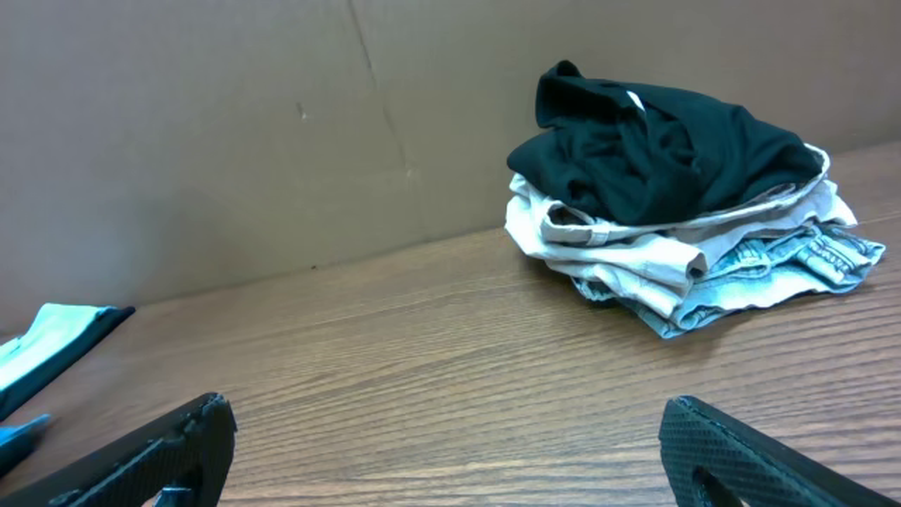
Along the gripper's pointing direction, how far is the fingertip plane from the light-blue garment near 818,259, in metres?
0.24m
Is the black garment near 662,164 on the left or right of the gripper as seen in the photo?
right
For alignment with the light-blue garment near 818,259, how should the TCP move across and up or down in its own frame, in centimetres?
28cm right / 8cm down
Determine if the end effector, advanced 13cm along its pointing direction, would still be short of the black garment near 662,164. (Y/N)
Y
